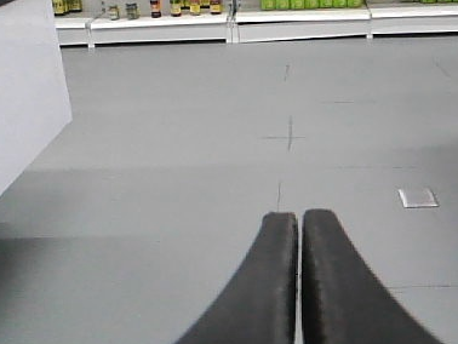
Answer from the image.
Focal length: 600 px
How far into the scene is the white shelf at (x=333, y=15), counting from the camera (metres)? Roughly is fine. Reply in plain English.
Depth: 4.01 m.

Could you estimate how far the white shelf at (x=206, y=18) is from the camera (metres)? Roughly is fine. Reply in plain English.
Roughly 4.01 m.

